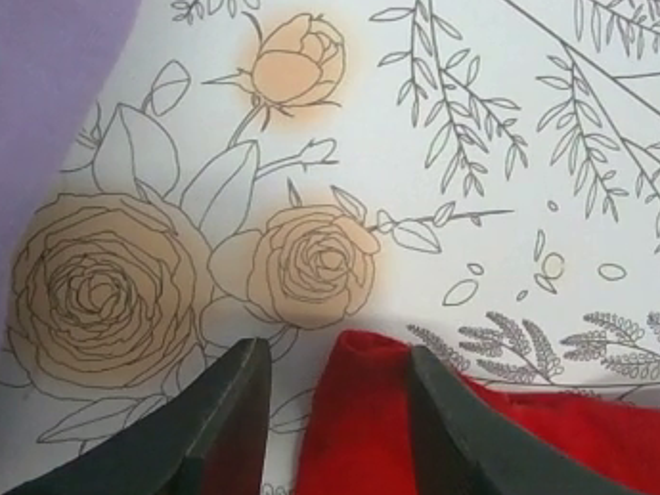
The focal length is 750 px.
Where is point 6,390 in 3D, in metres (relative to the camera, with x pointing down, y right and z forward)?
(0.027, -0.060, 0.139)

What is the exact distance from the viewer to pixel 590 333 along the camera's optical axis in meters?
0.18

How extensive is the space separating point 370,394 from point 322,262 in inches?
1.19

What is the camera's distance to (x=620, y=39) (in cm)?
16.3

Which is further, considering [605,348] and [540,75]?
[605,348]

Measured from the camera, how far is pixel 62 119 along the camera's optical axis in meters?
0.11

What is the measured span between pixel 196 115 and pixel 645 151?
0.10 meters

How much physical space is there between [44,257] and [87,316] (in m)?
0.01

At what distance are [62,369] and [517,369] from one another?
0.325 feet

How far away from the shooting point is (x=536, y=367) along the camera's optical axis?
0.17 m

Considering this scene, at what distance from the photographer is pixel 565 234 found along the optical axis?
169mm

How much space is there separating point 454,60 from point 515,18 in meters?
0.02

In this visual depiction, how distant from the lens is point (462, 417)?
10.0 cm

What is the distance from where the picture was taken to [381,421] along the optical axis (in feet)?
0.52

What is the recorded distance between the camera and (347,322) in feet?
0.52

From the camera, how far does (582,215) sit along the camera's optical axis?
16.9 cm

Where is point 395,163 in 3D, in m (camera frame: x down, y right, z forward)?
(-0.017, 0.013, 0.153)

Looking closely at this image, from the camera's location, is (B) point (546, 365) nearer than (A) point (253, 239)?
No

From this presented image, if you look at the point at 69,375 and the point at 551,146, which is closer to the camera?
the point at 69,375

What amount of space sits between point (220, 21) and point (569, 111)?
77mm

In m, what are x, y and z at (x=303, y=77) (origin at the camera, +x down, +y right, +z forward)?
(-0.032, -0.005, 0.144)
